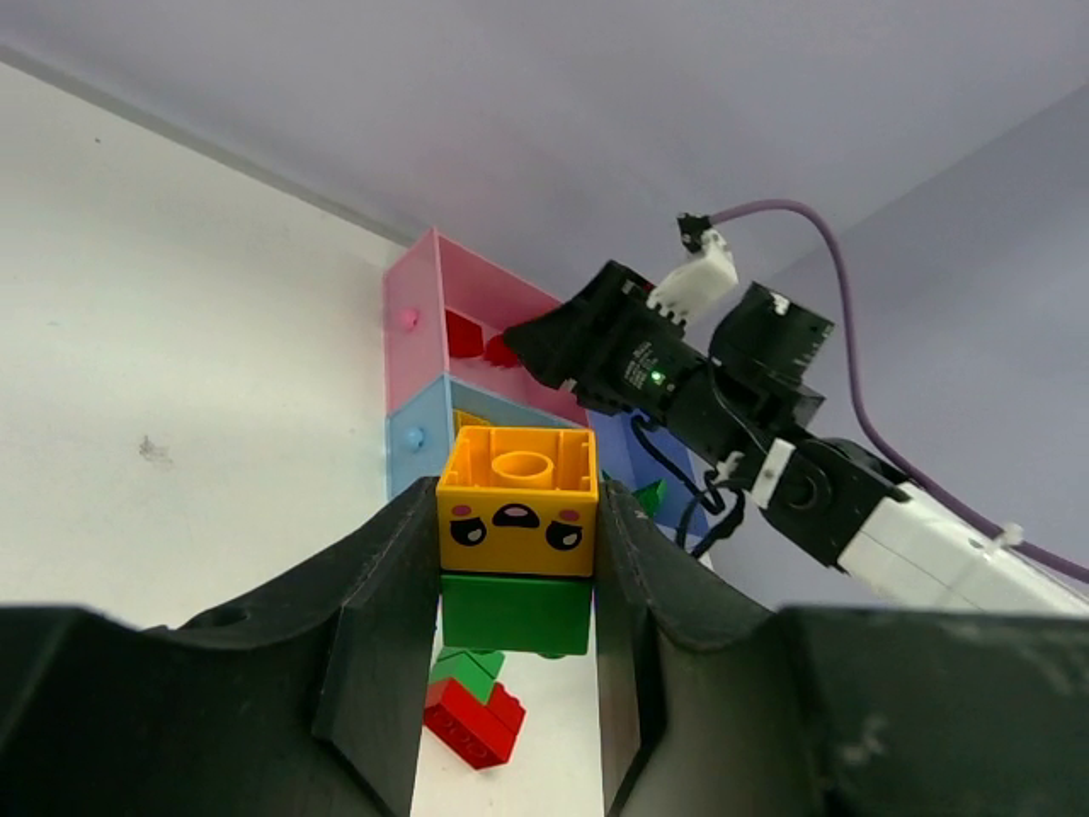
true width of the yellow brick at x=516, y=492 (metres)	0.030
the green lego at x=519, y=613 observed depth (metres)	0.135
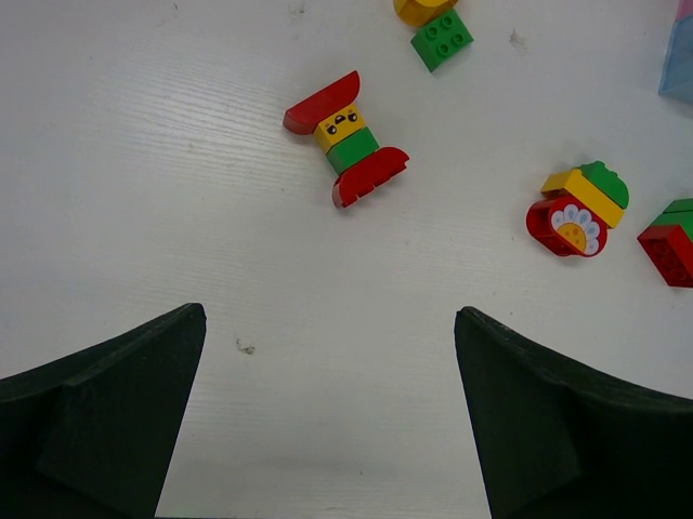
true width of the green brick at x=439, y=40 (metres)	0.042
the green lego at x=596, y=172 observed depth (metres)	0.360
